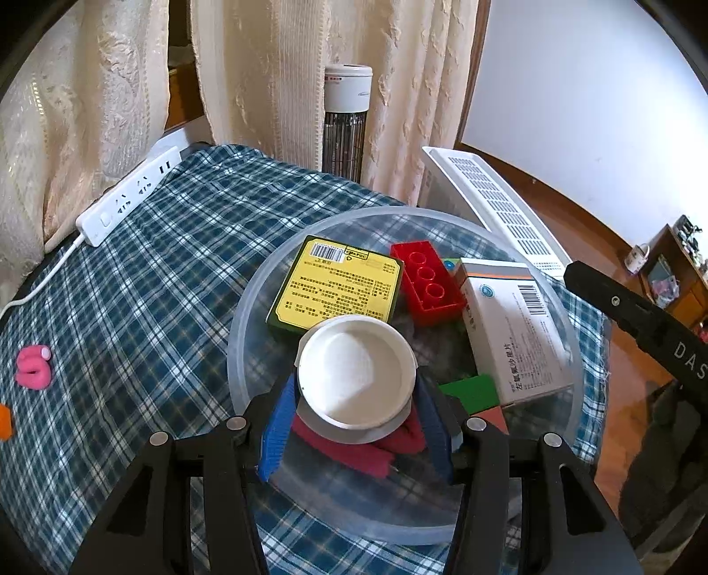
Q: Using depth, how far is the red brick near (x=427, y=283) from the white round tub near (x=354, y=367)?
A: 8.9 cm
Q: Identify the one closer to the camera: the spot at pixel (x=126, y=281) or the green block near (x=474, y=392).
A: The green block near (x=474, y=392)
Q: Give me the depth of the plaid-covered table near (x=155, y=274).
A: 19.8 cm
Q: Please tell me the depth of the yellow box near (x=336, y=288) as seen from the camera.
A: 15.3 cm
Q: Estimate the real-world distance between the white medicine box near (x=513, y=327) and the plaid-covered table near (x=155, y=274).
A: 28.5 cm
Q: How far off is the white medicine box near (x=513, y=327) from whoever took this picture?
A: 14.5 cm
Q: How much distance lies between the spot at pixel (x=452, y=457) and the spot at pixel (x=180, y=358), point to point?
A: 17.4 cm
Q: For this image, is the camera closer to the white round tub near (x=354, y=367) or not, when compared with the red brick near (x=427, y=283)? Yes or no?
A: Yes
